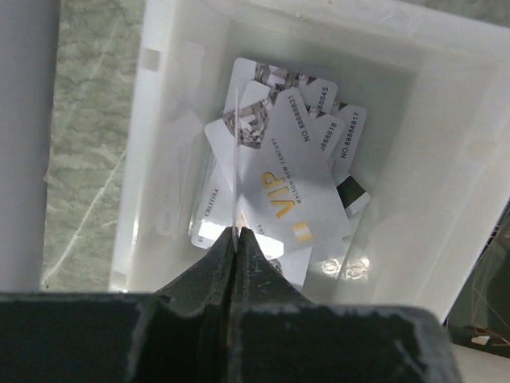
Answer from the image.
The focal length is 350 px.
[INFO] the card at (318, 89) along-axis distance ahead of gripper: 6.9 centimetres
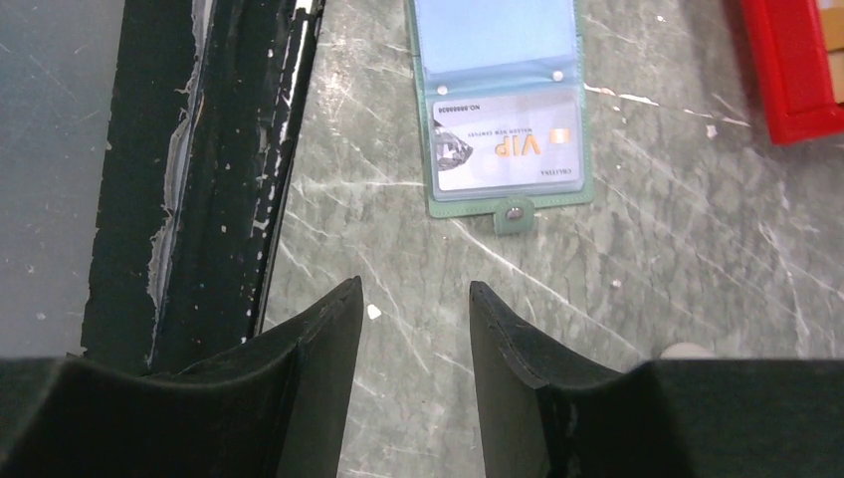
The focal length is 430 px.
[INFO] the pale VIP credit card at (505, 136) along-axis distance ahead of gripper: 13.5 centimetres
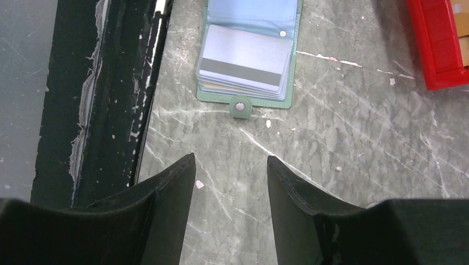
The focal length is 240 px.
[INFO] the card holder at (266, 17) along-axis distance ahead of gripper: 17.4 centimetres
